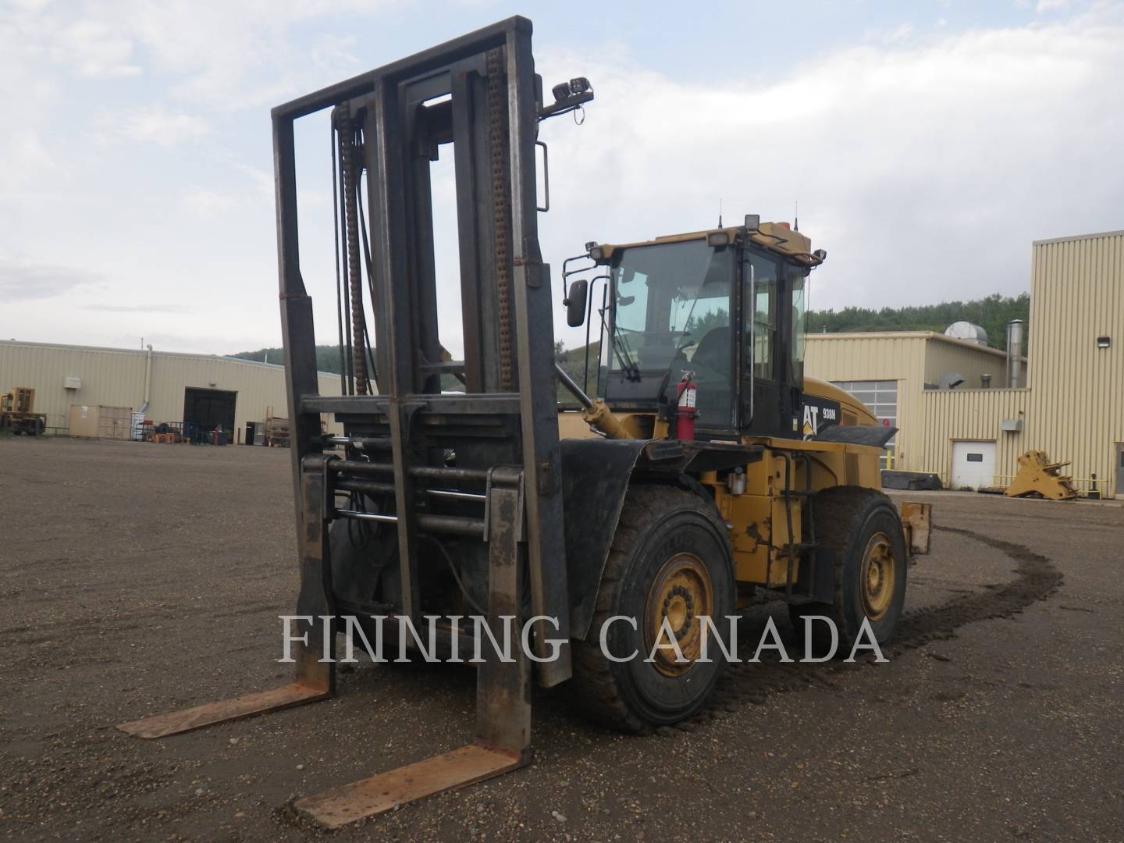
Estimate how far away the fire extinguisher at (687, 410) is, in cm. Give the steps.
Edge pixels: (687, 371), (685, 441)
Real size ≈ 41.5 cm
Size in the image = √((687 − 685)² + (441 − 371)²) = 70 px
Focal length ≈ 950 px
Distance = focal length × real size / size in the image = 950 × 41.5 / 70 = 563.2 cm
